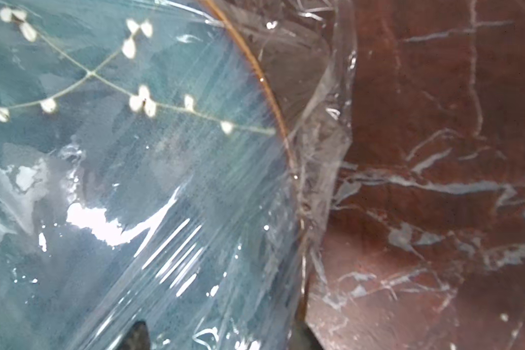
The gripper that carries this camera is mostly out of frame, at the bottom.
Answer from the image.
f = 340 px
What two moves in the plane at right angles to the fingers would put the TCP in line with the plastic wrap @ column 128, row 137, in cm? Use a full sentence. Aiming the tool tip at the plastic wrap without moving forward requires 3.9 cm left and 2.4 cm up.
